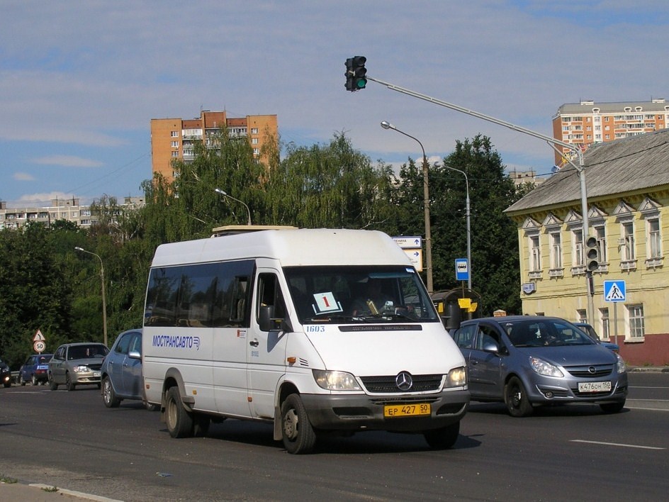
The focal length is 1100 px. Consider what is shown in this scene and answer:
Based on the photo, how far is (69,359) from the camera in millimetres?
37841

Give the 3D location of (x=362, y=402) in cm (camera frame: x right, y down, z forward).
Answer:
(30, 161, 1169)

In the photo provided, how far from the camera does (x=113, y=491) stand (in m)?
9.85

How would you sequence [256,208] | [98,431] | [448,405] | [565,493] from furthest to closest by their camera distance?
1. [256,208]
2. [98,431]
3. [448,405]
4. [565,493]

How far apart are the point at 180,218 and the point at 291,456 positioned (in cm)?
4857

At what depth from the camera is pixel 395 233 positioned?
69939 mm

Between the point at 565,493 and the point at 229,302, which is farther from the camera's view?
the point at 229,302

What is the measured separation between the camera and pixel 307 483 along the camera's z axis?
10.1 metres

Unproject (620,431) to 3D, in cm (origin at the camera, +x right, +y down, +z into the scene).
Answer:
(374, 236, 1437)

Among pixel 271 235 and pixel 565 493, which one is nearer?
pixel 565 493

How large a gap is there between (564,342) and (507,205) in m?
56.7

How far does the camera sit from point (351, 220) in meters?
63.7

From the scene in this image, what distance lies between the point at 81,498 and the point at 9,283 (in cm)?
7032

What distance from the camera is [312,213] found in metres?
60.1

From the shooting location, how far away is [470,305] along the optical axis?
124 ft

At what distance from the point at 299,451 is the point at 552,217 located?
141 ft

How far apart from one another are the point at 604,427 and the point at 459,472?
516 centimetres

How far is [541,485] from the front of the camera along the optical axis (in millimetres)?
9633

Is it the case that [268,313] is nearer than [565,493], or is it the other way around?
[565,493]

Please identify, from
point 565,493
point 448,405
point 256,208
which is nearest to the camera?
point 565,493

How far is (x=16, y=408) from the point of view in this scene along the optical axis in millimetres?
25326

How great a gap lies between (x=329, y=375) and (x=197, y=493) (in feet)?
8.34

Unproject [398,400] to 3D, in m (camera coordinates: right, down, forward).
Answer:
(0.69, 1.60, 11.79)
